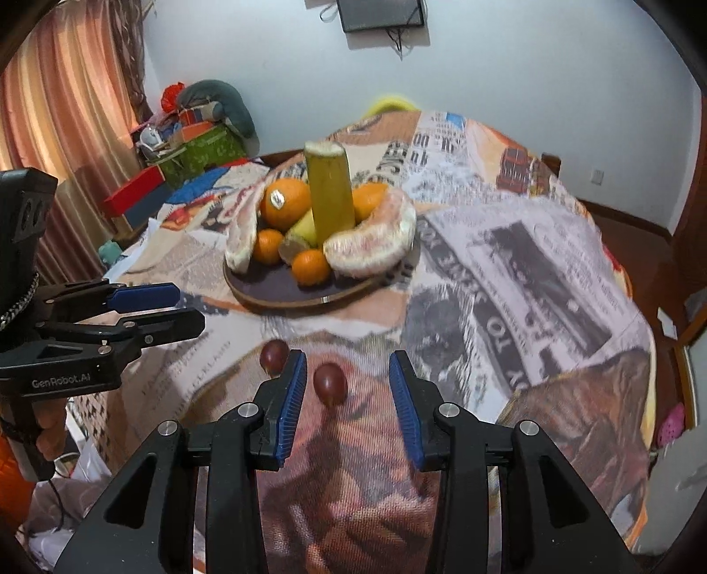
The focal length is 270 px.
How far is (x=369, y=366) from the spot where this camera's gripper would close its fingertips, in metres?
0.05

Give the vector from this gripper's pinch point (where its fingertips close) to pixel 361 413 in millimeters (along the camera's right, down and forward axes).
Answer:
(8, 36, 24)

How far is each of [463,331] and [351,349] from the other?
8.1 centimetres

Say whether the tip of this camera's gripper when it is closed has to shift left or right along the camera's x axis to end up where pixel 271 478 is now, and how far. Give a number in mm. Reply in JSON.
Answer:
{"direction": "left", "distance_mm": 42}

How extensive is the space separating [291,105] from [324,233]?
1.54 metres

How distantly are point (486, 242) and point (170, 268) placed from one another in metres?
0.36

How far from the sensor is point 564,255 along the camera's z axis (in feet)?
0.75

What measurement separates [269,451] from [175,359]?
18.5cm

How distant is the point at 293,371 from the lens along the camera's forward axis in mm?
97

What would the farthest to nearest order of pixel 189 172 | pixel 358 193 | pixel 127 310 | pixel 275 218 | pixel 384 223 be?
pixel 189 172
pixel 275 218
pixel 358 193
pixel 384 223
pixel 127 310

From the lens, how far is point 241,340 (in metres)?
0.21

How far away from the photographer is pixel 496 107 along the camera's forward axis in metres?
0.99

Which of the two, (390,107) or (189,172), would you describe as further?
(189,172)

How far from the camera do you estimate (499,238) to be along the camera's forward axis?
250mm

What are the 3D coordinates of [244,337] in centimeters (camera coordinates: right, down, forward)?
(-8.2, 3.6, 20.9)

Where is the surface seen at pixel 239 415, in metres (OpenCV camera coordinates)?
(-0.031, 0.036, 0.071)

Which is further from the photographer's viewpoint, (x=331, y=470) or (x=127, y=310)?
(x=127, y=310)

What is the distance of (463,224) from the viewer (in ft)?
0.88

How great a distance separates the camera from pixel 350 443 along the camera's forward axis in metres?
0.14

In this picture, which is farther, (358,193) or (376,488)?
(358,193)

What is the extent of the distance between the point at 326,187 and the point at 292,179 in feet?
0.36

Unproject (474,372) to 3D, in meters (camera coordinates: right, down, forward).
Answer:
(0.084, 0.052, 0.160)

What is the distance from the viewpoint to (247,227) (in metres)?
0.25

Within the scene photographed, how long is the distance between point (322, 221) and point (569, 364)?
238 millimetres

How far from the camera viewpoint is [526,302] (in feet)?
0.66

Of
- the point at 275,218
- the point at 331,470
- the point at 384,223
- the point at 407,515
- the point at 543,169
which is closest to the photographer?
the point at 407,515

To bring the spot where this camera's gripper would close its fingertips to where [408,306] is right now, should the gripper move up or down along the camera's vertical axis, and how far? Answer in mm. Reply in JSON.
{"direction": "up", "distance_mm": 27}
